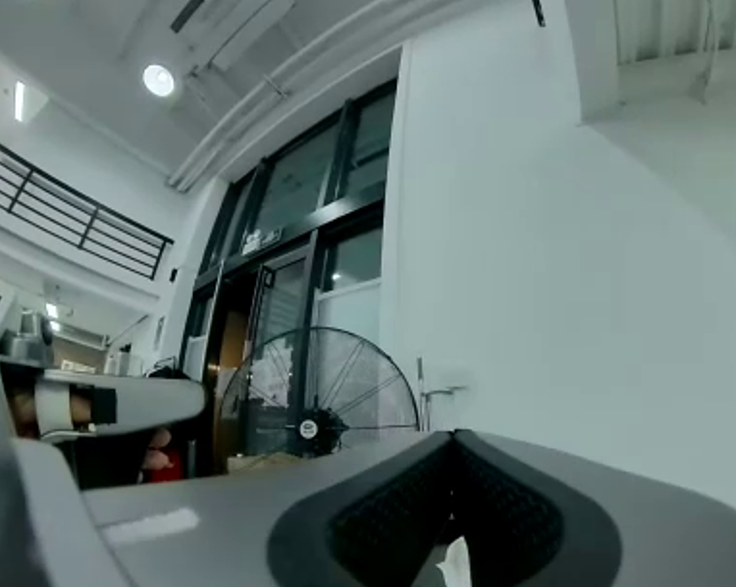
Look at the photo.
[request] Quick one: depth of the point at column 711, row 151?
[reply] ~60.0 cm.
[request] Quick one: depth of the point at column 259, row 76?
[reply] ~377.7 cm.
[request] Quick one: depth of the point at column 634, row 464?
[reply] ~57.7 cm.
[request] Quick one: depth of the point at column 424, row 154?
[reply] ~163.4 cm.
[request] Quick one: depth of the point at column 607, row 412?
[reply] ~68.7 cm.
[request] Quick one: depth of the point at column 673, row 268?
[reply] ~65.3 cm.
